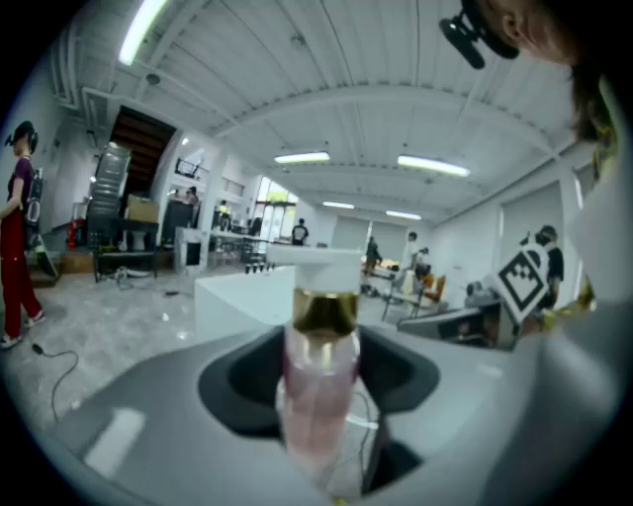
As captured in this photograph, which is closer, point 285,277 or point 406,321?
point 406,321

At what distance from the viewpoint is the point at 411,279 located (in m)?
2.234

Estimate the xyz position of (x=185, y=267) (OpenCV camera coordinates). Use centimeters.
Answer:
(-225.3, 22.5, 205.5)

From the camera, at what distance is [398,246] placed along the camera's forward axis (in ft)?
17.268

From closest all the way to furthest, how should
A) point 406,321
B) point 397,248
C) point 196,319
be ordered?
point 406,321
point 196,319
point 397,248

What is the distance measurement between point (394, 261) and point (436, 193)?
2898mm

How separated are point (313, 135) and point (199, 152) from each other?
7.967 m

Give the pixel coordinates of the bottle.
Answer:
(320, 390)

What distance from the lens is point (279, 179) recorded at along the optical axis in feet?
14.646

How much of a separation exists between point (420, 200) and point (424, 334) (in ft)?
16.308

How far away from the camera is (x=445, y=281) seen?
3370 mm

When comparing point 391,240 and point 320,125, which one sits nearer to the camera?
point 320,125

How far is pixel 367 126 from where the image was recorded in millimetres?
1781

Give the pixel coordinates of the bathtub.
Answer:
[237,296]

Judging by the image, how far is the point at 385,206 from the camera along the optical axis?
443.6cm

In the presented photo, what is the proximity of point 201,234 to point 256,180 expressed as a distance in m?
5.721

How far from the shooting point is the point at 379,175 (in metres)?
2.807

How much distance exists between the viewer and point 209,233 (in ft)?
8.818

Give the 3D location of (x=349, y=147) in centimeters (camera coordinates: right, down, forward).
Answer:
(60.0, -200.2, 242.2)
